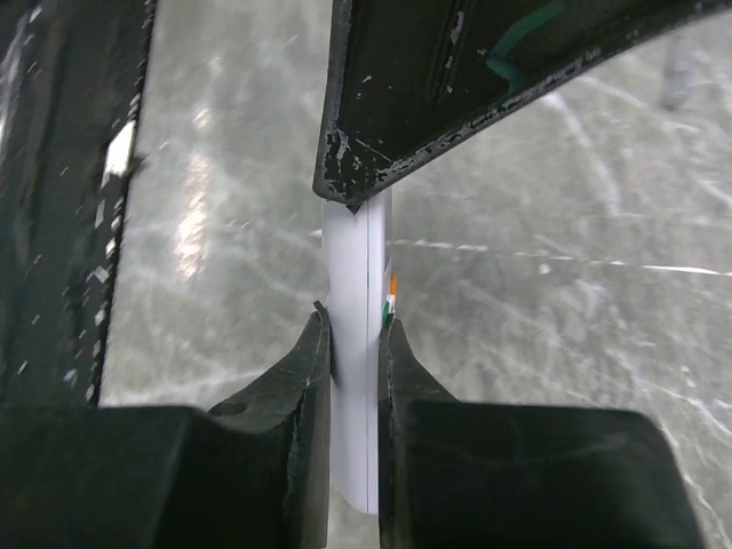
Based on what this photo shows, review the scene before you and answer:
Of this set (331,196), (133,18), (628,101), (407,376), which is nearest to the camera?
(407,376)

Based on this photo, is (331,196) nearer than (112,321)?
Yes

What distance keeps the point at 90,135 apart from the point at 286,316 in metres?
0.148

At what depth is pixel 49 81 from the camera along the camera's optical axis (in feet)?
0.810

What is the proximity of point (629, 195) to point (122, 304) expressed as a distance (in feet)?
1.088

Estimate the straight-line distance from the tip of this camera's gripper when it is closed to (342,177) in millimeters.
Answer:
57

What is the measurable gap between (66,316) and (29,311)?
18 millimetres

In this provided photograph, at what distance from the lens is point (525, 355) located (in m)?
0.282

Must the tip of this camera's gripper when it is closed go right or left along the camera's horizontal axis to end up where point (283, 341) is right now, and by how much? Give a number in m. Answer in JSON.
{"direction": "left", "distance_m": 0.046}

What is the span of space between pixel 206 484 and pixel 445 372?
0.240 m

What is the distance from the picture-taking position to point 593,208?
0.307 meters

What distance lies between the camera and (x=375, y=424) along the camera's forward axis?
138mm

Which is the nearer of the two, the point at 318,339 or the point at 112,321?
the point at 318,339

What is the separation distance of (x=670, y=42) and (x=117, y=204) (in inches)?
16.01

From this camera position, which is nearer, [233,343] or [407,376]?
[407,376]

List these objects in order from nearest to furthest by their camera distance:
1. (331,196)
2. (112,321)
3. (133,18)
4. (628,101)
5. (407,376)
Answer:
(407,376)
(331,196)
(112,321)
(133,18)
(628,101)

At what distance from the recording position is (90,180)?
0.245 metres

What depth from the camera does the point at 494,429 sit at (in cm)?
3.4

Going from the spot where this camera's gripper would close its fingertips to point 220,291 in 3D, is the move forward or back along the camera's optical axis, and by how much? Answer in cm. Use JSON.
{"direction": "forward", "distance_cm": 10.2}

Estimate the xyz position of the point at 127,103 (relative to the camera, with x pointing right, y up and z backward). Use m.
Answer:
(-0.141, 0.097, -0.255)

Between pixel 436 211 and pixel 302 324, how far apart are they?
0.356ft

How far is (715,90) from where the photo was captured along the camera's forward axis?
0.344 metres

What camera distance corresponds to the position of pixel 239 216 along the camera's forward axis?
0.851 ft

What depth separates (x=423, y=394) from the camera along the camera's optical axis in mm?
85

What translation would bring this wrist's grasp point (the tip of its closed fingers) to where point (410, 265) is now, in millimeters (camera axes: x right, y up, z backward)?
(27, 22, -126)

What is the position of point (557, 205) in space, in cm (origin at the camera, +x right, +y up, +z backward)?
(12.3, 4.5, -30.2)

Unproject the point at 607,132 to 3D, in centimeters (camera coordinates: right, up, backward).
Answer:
(16.7, 10.0, -31.8)
